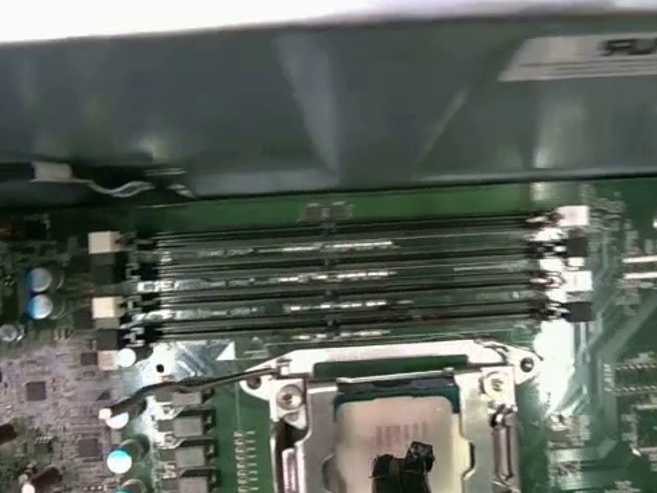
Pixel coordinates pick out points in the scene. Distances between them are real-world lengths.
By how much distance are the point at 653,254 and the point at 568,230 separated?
0.04 metres

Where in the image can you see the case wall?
(343, 90)

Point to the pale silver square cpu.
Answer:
(362, 430)

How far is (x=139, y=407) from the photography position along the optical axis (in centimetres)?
18.6

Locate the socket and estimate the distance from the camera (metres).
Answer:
(290,449), 0.178 metres

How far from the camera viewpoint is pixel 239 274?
0.18 metres

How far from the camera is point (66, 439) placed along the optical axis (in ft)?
0.61

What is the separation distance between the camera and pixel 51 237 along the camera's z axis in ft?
0.62

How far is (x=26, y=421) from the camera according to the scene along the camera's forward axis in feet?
0.62

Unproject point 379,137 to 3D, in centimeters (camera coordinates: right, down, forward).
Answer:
(1.2, -2.4, 12.0)

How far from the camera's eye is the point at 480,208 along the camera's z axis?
181mm

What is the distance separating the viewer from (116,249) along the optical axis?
171 mm

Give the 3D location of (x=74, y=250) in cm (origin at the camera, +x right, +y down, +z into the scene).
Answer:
(-8.7, 0.2, 18.9)

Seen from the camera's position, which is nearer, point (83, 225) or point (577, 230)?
point (577, 230)

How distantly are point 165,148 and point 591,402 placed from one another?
6.32 inches

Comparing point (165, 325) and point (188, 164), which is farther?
point (165, 325)

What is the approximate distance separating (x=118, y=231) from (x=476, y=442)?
0.14 metres

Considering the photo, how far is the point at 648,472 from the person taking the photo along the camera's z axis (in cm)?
17.7

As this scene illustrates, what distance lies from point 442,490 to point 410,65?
0.15 m
